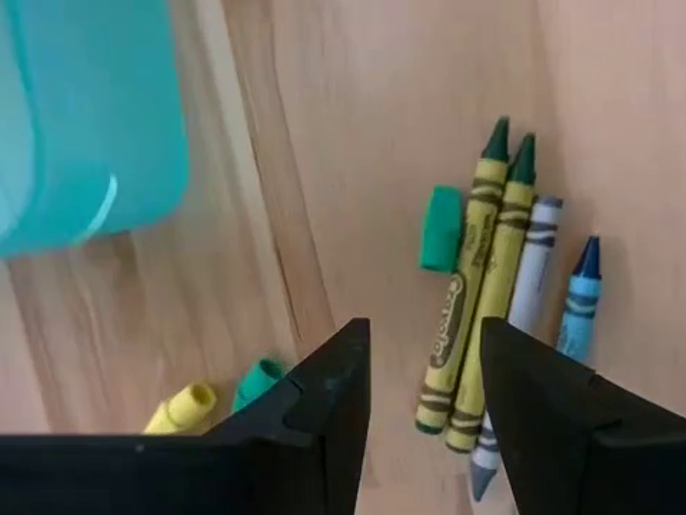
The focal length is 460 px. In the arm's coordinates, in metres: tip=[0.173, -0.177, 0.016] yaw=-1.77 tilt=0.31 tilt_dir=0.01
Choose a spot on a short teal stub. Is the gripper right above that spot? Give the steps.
Short teal stub: pixel (440, 228)
Spot straight below the gripper: (428, 320)
Offset right in the picture ~ 0.004 m
Offset up in the picture ~ 0.027 m
Picture right, in the arm's axes = (cos(yaw), sin(yaw)) = (cos(-1.77), sin(-1.77)) = (-0.198, -0.980)
Picture up, in the arm's axes = (-sin(yaw), cos(yaw)) = (0.980, -0.198)
Move = offset right * picture right + offset up * picture up = 0.004 * (-0.198, -0.980) + 0.027 * (0.980, -0.198) = (0.026, -0.009) m
Target = tip + move = (0.173, -0.177) + (0.026, -0.009) = (0.199, -0.186) m
Length of the move = sqrt(0.026**2 + (-0.009)**2) = 0.028 m
Lined up (within 0.02 m)? 0.028 >= 0.02, so no
